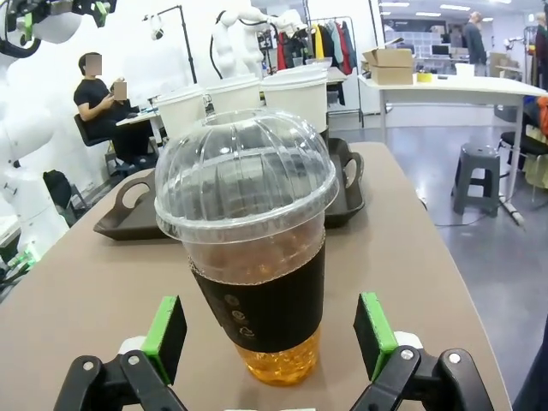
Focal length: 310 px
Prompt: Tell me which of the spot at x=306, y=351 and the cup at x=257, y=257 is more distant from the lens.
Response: the spot at x=306, y=351

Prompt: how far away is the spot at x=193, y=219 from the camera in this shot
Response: around 121 mm

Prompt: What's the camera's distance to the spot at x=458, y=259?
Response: around 1444 mm

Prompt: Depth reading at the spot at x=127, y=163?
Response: around 2782 mm

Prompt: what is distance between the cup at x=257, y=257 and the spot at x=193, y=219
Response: around 31 mm

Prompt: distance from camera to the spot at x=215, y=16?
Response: around 2054 mm

